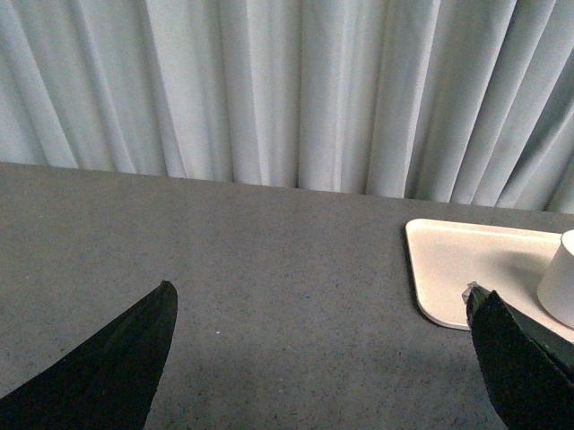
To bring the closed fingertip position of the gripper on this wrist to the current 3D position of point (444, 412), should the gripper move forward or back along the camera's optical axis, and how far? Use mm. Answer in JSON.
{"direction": "forward", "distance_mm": 211}

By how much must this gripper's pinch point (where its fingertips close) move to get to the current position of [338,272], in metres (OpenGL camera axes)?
(0.061, -0.049, -0.378)

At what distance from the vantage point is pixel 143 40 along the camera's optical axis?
580 mm

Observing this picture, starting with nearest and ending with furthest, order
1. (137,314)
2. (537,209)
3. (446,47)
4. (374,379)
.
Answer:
(137,314) → (374,379) → (446,47) → (537,209)

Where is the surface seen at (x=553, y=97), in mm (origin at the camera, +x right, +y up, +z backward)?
(402, 185, -533)

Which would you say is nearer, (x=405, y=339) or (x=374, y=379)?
(x=374, y=379)

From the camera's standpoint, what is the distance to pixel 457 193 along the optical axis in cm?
64.4

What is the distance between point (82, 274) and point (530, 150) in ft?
2.31

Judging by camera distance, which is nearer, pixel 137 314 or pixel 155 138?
pixel 137 314

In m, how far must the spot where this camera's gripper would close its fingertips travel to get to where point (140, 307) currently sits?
0.05

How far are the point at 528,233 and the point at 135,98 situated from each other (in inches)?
27.88

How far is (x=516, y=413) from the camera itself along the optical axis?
0.08 meters

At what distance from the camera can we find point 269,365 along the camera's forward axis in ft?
1.16

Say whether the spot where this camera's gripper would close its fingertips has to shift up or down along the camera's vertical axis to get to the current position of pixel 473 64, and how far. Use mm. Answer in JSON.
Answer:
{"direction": "up", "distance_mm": 245}

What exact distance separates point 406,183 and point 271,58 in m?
0.33

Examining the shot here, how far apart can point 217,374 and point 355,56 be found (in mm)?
503

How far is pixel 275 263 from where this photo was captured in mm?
494

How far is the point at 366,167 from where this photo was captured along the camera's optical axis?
683 mm

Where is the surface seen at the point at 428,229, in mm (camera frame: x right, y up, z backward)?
(228, -15, -576)

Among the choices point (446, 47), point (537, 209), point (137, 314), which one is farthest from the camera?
point (537, 209)

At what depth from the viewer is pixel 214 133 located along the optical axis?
0.69 meters

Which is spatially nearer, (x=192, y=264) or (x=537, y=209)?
(x=192, y=264)

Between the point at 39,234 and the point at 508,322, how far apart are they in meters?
0.64

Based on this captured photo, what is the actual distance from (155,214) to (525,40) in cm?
60.3

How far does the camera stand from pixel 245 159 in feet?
2.22

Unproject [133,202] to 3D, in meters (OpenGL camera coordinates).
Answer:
(-0.275, 0.031, -0.639)

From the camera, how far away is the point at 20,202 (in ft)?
2.08
